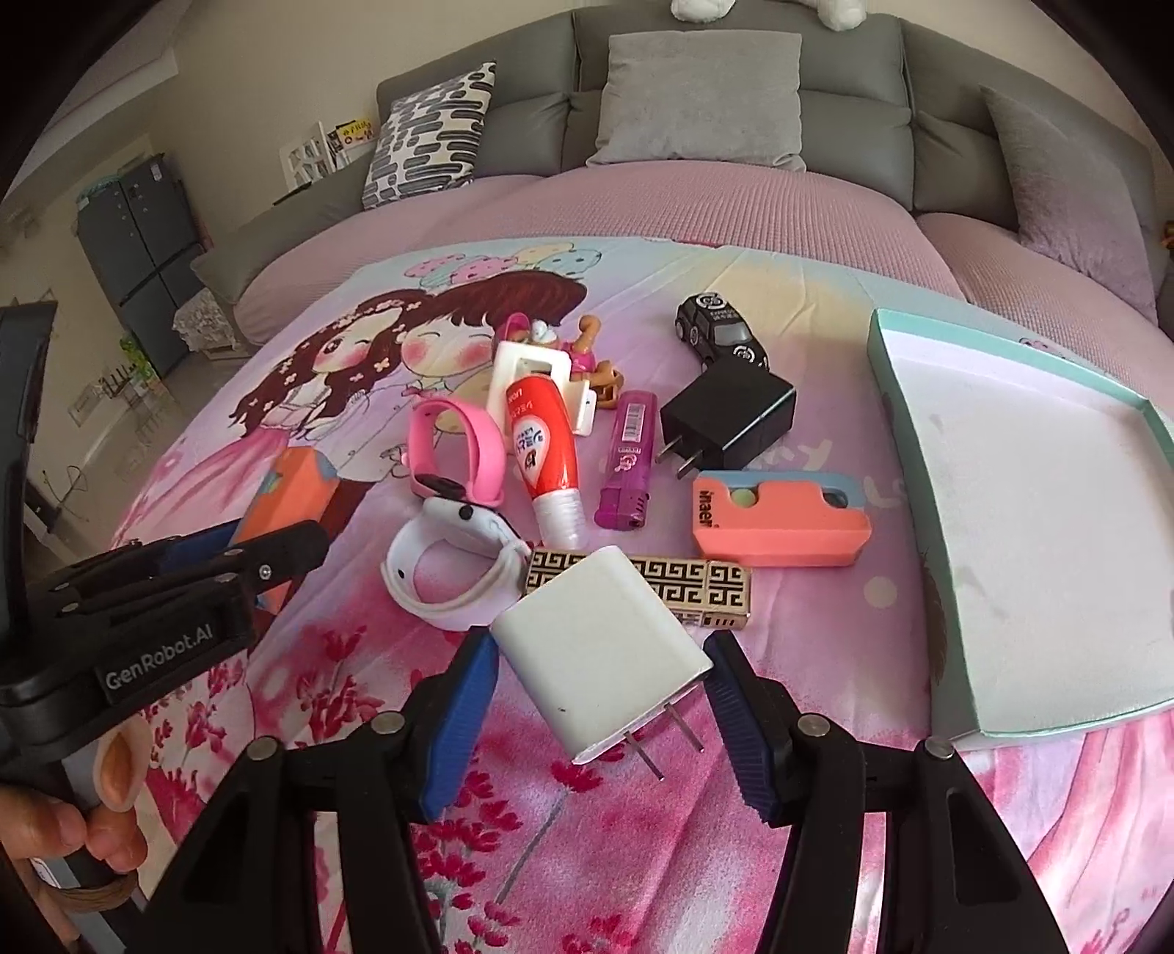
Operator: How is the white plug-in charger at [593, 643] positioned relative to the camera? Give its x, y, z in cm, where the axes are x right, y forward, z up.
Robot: 0.0, 10.3, -2.9
